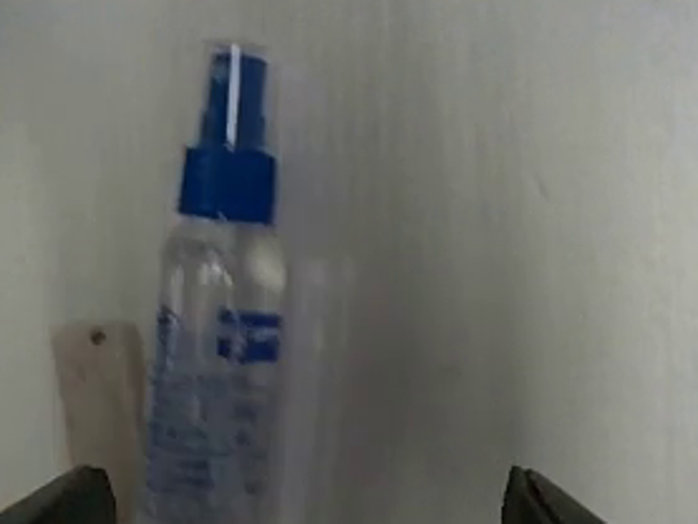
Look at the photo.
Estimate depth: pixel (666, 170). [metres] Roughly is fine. 0.23 m
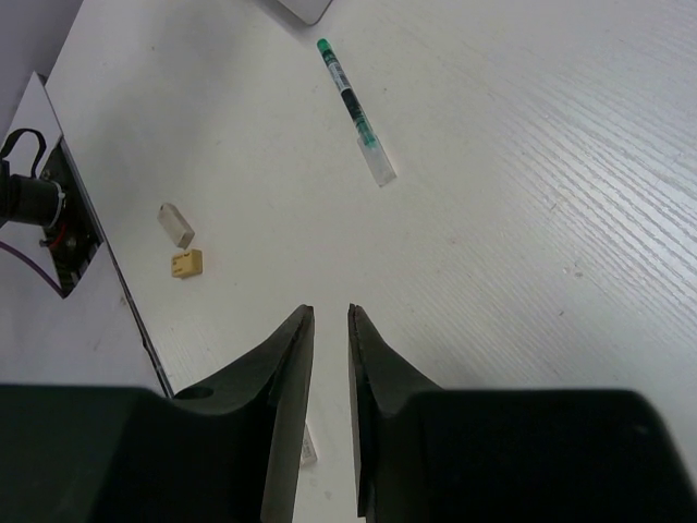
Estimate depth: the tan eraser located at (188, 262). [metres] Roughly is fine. 0.41 m
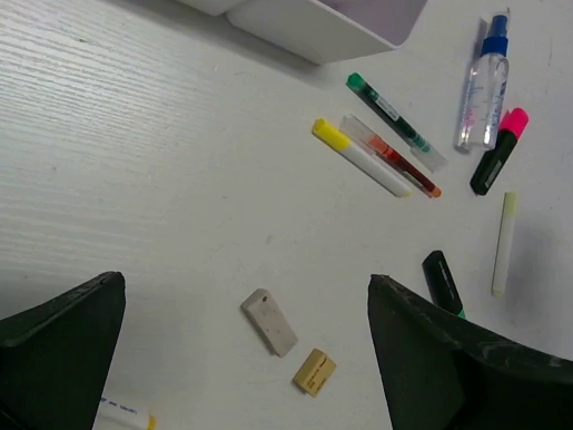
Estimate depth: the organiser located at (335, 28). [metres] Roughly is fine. 0.26 m
